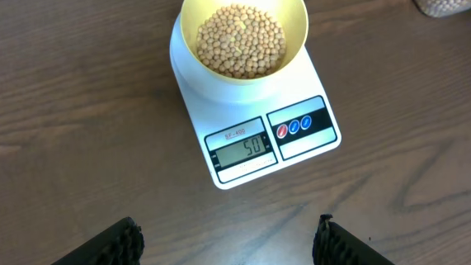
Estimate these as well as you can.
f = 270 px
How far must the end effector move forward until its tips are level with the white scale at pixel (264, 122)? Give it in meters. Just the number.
0.20
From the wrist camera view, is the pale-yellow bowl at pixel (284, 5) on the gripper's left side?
No
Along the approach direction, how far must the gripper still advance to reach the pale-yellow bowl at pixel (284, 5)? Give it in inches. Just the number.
9
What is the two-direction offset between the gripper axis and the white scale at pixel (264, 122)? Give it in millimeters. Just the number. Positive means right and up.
+37, -38
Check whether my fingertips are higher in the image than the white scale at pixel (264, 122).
No
